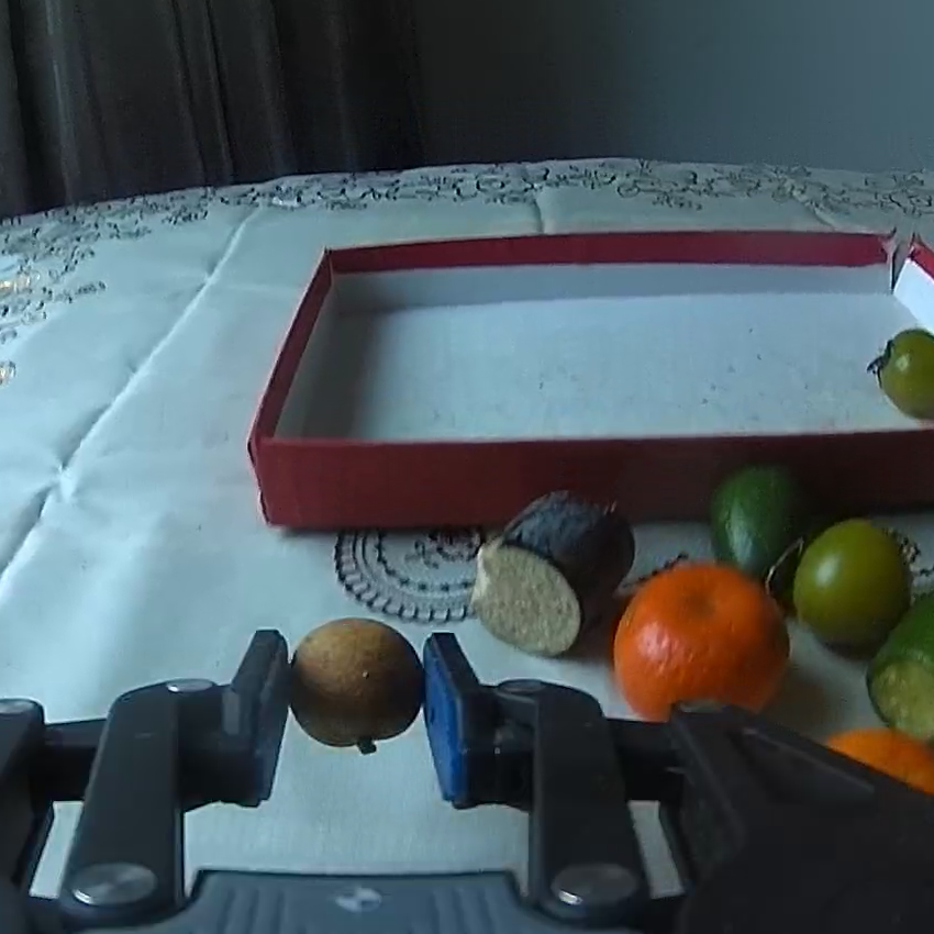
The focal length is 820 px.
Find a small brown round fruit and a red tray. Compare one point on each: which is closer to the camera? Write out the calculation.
Small brown round fruit: pixel (357, 674), depth ≈ 12.5 cm
Red tray: pixel (443, 381), depth ≈ 34.4 cm
Comparison: 12.5 < 34.4
Closer: small brown round fruit
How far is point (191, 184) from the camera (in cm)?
91.7
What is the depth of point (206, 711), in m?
0.102
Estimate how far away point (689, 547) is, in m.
0.241
